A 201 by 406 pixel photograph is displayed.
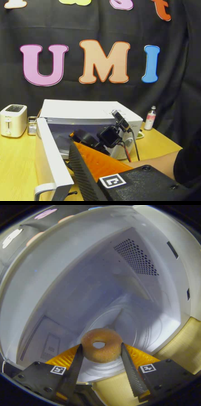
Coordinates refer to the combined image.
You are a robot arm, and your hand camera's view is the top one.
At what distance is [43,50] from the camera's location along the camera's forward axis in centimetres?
80.3

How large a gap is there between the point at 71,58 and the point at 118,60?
31.2 cm

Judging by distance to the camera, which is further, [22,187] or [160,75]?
[160,75]

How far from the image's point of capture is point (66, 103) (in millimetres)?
652

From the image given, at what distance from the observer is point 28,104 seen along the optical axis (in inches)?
34.61

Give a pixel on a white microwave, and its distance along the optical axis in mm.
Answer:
(90, 112), 573 mm

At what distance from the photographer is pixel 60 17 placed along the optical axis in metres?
0.774

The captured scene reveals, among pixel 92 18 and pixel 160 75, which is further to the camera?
pixel 160 75

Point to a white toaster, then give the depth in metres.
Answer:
[13, 120], 0.615 metres

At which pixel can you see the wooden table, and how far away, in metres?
(17, 177), 0.396 metres

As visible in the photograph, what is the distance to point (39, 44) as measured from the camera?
0.787 metres

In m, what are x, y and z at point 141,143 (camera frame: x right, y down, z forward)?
(0.263, 0.279, 0.814)

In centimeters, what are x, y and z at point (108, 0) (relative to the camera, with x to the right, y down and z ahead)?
(15.0, -76.3, 82.6)

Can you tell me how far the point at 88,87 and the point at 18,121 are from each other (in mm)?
491

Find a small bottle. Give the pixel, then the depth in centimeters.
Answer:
[150, 118], 96.4 centimeters

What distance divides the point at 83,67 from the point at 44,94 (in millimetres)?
317

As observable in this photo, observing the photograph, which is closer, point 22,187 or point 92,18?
point 22,187

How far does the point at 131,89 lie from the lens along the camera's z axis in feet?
3.363

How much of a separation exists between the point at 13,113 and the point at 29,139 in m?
0.178

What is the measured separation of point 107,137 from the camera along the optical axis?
1.422 feet

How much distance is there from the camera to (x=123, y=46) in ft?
2.995
